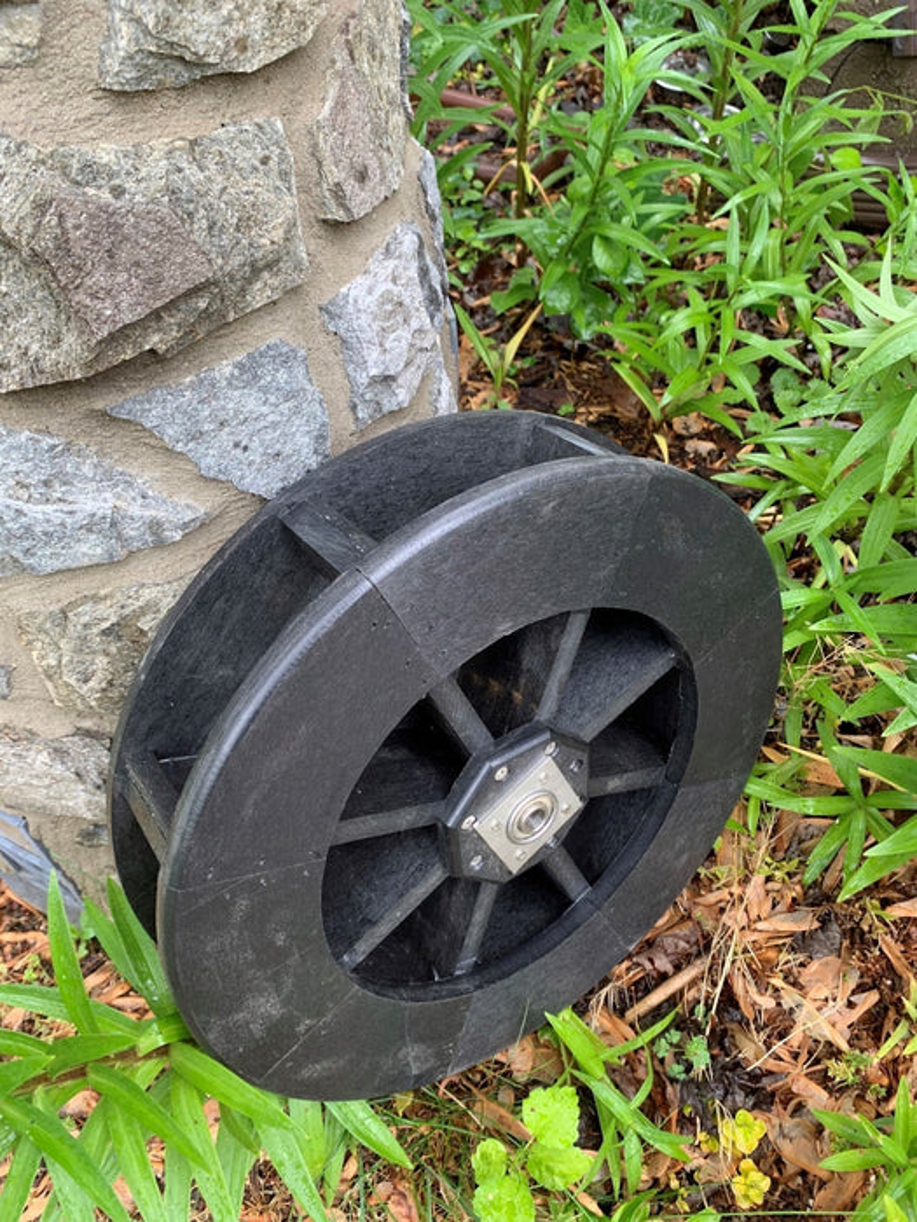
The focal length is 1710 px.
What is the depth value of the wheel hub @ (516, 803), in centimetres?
Around 126.9 cm
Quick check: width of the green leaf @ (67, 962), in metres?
Around 0.020 m
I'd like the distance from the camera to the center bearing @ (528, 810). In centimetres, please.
Around 128.0 cm
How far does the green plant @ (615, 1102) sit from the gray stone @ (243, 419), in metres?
Around 0.652 m
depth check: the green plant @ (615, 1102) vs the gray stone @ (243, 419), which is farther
The green plant
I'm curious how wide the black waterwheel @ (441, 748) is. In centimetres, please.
Around 55.5 cm
